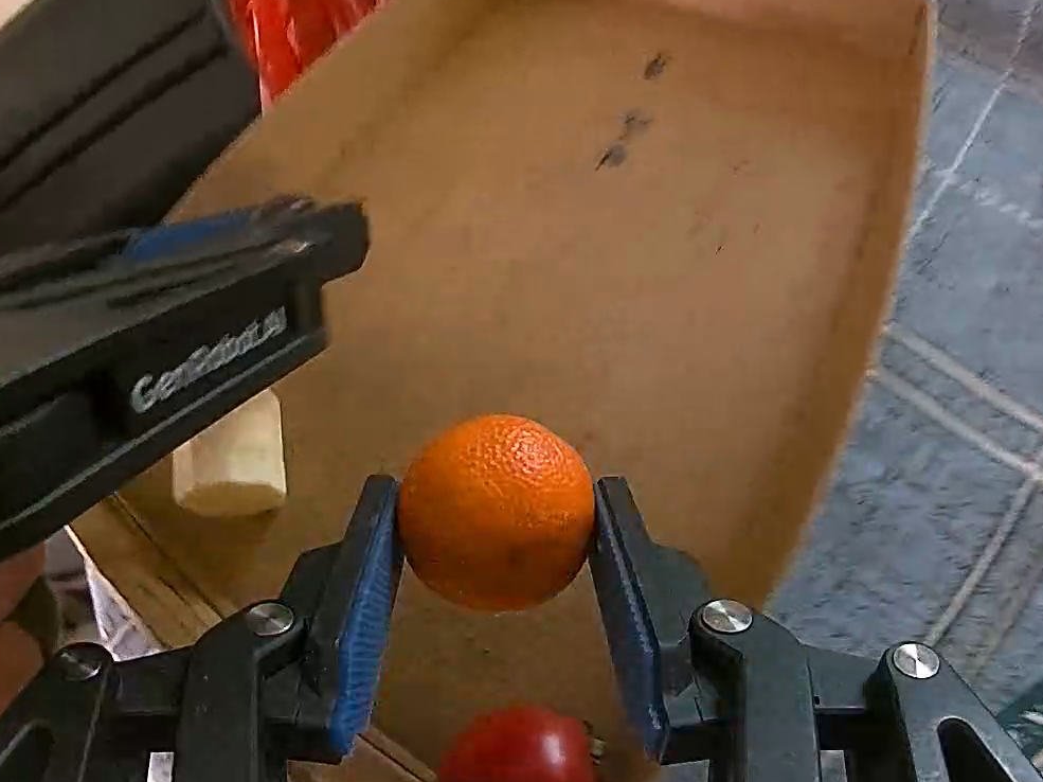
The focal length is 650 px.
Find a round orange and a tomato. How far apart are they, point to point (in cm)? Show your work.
Round orange: at (495, 503), depth ≈ 10.4 cm
Tomato: at (518, 781), depth ≈ 10.3 cm
Gap across the image ≈ 5.9 cm
Depth gap = 10.4 − 10.3 = 0.1 cm
Straight-line distance = √(gap across the image² + depth gap²) = √(5.9² + 0.1²) = 5.9 cm
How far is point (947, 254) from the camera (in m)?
0.162
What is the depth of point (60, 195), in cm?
99.4
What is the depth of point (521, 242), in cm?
20.3
